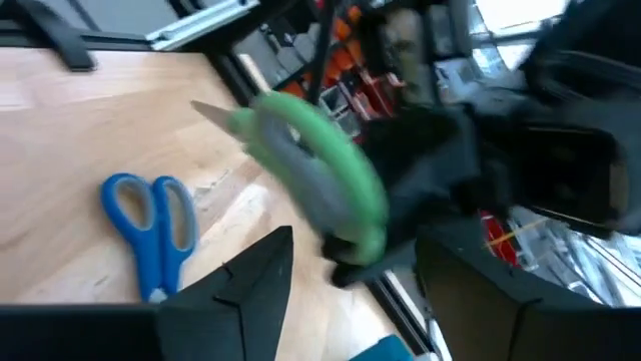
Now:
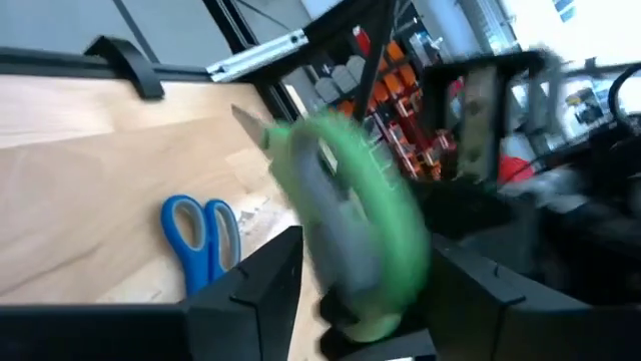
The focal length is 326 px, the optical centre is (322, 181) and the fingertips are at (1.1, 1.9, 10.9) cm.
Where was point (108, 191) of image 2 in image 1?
[34, 173]
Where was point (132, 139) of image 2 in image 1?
[59, 115]
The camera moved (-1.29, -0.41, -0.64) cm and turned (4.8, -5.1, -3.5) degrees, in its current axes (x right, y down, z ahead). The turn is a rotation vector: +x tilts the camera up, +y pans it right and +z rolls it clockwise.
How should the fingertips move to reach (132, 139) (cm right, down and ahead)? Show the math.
Same point in image 1: (59, 115)
Lens distortion: small
With the camera's turn undone = (59, 115) rotated by (-4.8, 5.1, 3.5) degrees = (110, 132)
Disparity in x = 110 − 132 = -22 px
Pixels from centre = 110 − 322 = -212 px
Depth = (focal length × move right − pixels from centre × move ahead) / disparity = (326 × (-1.29) − (-212) × (-0.64)) / (-22) = (-420.54 − 135.68) / (-22) = -556.22 / (-22) = 25.3 cm
Right of the camera ≈ -14.9 cm
Down from the camera ≈ -3.3 cm
From the fingertips = (right, down, depth) − fingertips = (-14.9, -3.3, 25.3) − (1.1, 1.9, 10.9) = (-16.0, -5.2, 14.4) cm
Is that point where the fingertips would close? no
